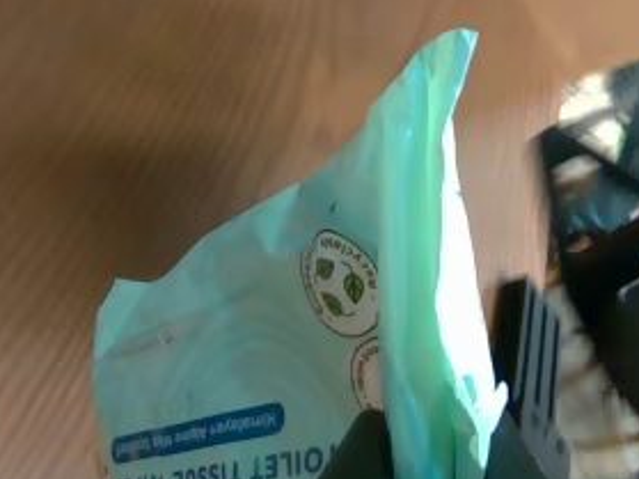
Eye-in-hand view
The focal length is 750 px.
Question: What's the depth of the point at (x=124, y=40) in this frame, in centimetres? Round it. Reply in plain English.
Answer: The point at (x=124, y=40) has a depth from the camera of 33 cm.

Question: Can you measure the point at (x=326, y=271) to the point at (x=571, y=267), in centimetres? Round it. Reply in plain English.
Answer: The point at (x=326, y=271) and the point at (x=571, y=267) sit about 19 cm from each other.

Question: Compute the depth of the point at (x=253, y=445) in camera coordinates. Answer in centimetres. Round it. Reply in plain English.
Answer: From where the picture was taken, the point at (x=253, y=445) is about 13 cm away.

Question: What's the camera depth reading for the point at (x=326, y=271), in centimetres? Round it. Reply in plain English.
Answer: Measured from the camera, the point at (x=326, y=271) is 12 cm away.

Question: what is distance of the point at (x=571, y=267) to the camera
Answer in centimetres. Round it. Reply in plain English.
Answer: From the lens, the point at (x=571, y=267) is about 29 cm away.

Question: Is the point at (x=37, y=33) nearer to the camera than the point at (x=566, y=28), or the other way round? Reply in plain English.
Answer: In this photo, of the point at (x=566, y=28) and the point at (x=37, y=33), the one closer to the camera is the point at (x=37, y=33).

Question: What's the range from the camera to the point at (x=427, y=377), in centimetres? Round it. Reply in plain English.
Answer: The distance between the lens and the point at (x=427, y=377) is 8 cm.

